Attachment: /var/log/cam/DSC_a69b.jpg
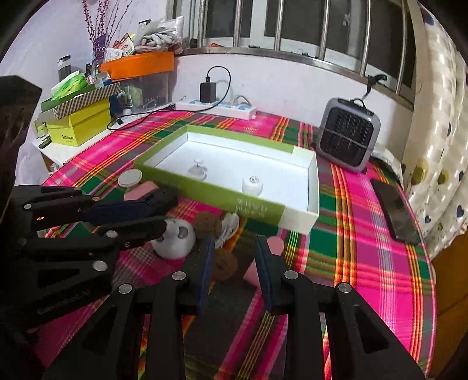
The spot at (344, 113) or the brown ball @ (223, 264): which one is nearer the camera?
the brown ball @ (223, 264)
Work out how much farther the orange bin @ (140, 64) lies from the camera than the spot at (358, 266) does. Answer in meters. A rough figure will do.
approximately 0.23 m
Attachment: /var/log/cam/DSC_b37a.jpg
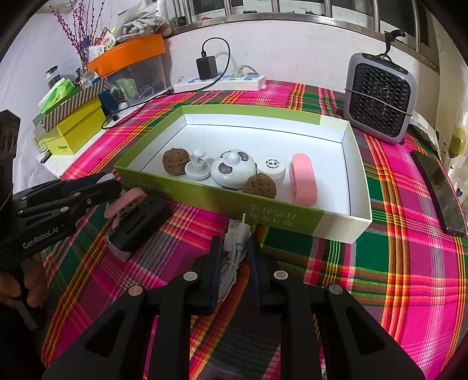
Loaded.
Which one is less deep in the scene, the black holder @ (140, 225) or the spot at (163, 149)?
the black holder @ (140, 225)
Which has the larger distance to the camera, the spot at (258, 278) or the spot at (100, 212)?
the spot at (100, 212)
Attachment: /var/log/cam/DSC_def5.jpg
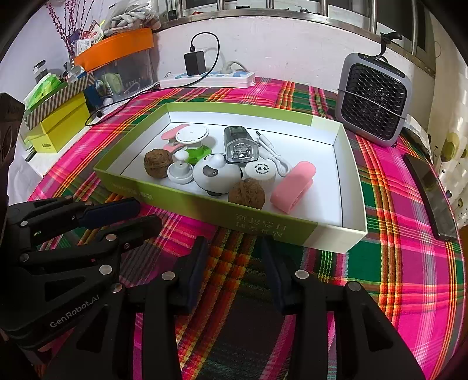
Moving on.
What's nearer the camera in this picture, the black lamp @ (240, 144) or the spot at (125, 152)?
the black lamp @ (240, 144)
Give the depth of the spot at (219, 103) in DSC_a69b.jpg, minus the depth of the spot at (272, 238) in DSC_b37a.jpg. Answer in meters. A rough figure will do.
0.33 m
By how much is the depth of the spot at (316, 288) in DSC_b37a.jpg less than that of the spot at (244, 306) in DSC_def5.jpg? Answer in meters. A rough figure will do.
0.03 m
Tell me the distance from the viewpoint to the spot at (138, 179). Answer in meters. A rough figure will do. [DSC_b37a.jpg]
approximately 0.16 m
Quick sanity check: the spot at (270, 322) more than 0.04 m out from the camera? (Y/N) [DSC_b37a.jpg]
Y
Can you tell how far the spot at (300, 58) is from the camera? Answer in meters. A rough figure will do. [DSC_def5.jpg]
approximately 0.34 m
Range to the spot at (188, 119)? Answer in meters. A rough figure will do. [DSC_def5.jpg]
approximately 0.24 m
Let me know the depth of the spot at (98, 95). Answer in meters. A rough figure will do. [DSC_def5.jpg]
approximately 0.41 m
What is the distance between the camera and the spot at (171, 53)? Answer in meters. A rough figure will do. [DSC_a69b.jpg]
approximately 0.45 m
